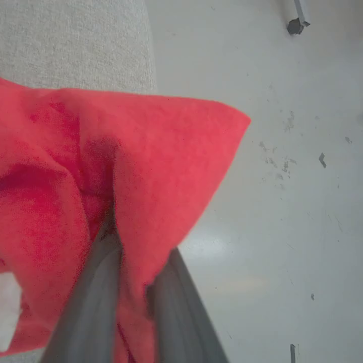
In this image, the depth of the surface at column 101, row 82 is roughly 18.8 centimetres.
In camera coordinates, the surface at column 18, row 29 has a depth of 14.9 centimetres.
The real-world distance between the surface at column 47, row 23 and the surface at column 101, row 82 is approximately 5.7 centimetres.
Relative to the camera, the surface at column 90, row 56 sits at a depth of 18.6 centimetres.
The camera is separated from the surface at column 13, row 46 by 14.5 centimetres.
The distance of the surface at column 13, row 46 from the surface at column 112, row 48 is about 8.2 centimetres.
